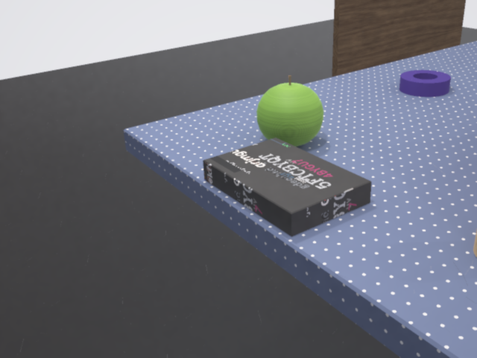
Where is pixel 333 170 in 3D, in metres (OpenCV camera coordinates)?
(0.084, -0.008, 0.487)

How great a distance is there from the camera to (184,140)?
2.051 feet

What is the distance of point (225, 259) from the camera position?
6.629 ft

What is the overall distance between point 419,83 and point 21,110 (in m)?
3.45

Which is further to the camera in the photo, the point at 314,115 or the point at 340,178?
the point at 314,115

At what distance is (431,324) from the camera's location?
336 mm

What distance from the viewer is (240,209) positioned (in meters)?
0.48

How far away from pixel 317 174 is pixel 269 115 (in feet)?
0.35

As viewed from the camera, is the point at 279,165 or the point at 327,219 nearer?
the point at 327,219

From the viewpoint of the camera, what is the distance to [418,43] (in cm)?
279.1

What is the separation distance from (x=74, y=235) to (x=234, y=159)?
1.84m

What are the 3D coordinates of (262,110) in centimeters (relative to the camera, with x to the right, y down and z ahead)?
(2.5, -7.1, 57.0)

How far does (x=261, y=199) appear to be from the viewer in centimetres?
45.3

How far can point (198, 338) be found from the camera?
1.65 m

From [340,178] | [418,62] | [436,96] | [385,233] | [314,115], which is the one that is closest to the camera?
[385,233]

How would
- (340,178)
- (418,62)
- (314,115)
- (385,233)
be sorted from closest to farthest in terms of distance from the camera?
(385,233) < (340,178) < (314,115) < (418,62)

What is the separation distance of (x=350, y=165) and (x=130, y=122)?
9.748 ft

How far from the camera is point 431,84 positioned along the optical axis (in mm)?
718

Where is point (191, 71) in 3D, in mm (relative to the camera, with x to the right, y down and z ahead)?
(-381, -867, 4432)

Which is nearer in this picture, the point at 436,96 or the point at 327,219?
the point at 327,219

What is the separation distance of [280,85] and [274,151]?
0.282 ft

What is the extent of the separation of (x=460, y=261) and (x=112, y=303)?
157.7cm

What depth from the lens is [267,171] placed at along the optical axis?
49.0 cm
